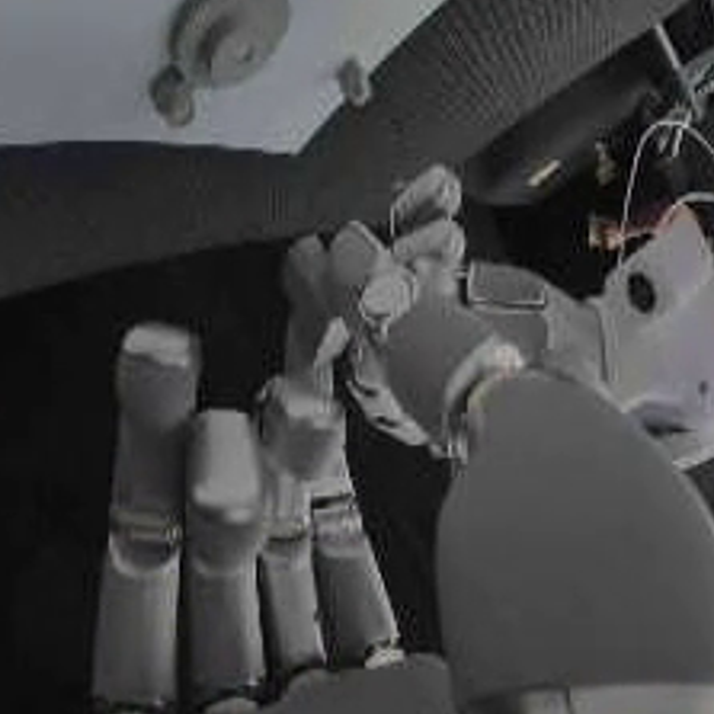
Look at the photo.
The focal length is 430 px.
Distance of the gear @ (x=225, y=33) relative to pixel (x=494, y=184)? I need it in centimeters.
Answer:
142.1 centimeters.
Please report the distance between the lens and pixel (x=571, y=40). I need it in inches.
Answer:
17.7 inches.
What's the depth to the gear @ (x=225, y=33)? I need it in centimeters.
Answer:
17.9 centimeters.
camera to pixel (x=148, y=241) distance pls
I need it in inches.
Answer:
12.9 inches.
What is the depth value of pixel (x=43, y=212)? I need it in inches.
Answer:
8.5 inches.
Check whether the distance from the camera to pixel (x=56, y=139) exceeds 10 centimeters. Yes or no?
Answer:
Yes.
